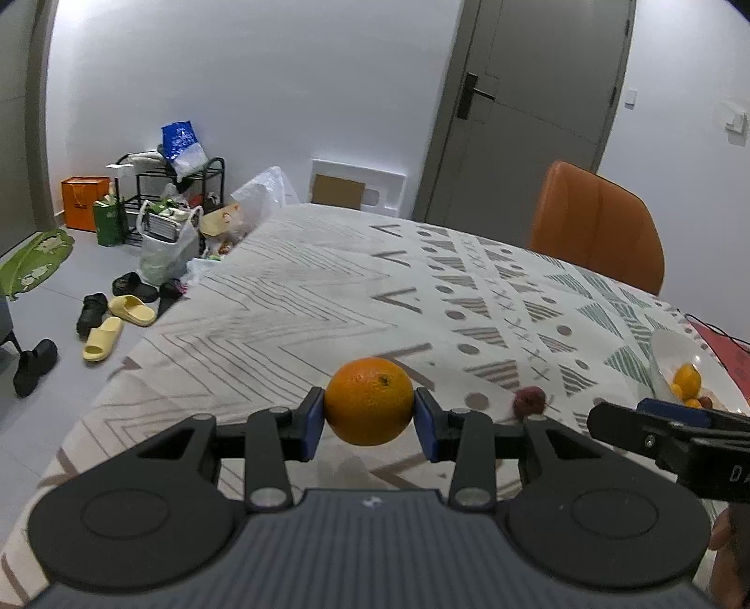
For the orange, the width is 3.6 cm.
Seen from the camera, the orange lies at a depth of 13.0 cm.
The camera sees the tabletop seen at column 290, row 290 at a depth of 29.1 cm.
